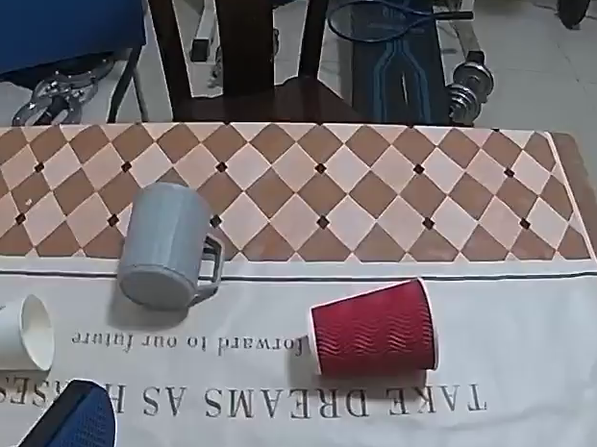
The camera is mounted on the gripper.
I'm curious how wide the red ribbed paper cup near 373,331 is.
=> 10.5cm.
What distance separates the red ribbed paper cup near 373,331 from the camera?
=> 51.2cm.
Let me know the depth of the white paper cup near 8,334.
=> 46.9cm.
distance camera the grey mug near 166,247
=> 53.7cm.
